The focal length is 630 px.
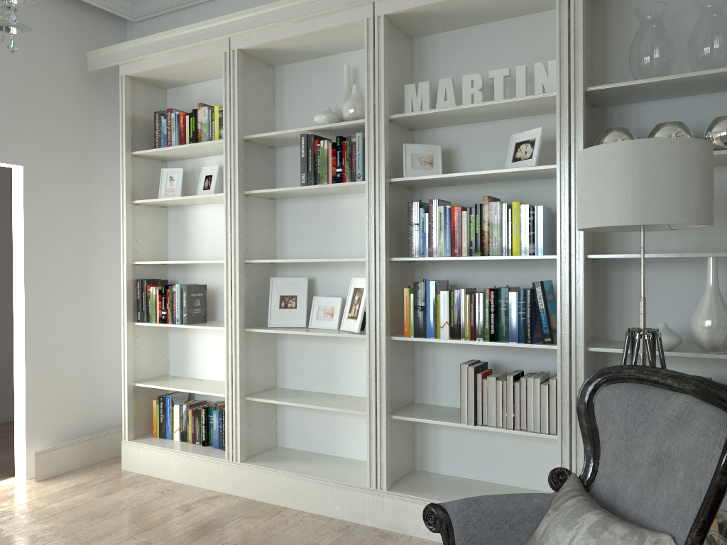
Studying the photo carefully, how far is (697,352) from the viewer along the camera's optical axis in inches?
102

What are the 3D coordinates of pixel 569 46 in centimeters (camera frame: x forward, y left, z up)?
(277, -90, 99)

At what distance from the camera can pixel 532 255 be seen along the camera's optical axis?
289 centimetres

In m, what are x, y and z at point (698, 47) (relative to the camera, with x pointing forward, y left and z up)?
(2.65, -1.41, 0.94)

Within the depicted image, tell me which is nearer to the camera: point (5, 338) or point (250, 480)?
point (250, 480)

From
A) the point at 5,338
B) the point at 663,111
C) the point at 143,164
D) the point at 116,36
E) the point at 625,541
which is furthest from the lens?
the point at 5,338

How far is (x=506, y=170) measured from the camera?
116 inches

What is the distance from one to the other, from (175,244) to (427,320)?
215cm

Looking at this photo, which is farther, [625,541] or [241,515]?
[241,515]

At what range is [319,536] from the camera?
10.3ft

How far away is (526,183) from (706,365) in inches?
46.9

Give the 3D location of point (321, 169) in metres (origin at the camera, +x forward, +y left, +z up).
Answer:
(3.45, 0.23, 0.57)

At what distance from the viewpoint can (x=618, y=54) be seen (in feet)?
9.85

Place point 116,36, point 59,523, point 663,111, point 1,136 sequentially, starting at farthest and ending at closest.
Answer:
point 116,36 → point 1,136 → point 59,523 → point 663,111

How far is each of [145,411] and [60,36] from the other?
2.61 metres

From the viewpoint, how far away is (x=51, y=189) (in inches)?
164

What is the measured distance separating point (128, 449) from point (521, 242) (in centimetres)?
292

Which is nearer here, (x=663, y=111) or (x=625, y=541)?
(x=625, y=541)

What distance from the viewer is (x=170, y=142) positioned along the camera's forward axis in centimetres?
421

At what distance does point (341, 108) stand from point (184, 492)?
245cm

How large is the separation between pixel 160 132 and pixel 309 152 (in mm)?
1342

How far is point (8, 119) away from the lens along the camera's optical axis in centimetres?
392

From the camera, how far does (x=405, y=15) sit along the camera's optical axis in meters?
3.22
